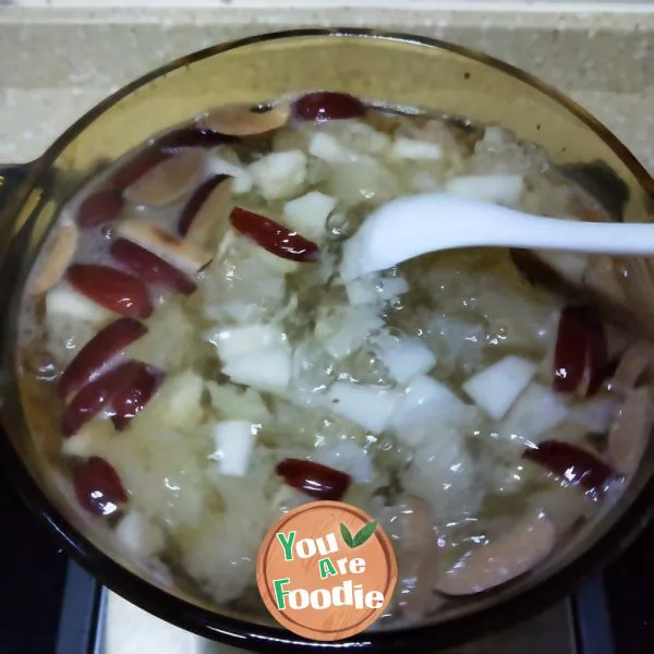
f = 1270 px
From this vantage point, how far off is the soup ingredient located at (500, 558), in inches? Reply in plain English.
The soup ingredient located at (500, 558) lies at roughly 14.0 inches from the camera.
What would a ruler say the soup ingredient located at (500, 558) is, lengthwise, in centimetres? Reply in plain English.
The length of the soup ingredient located at (500, 558) is about 3.6 centimetres.
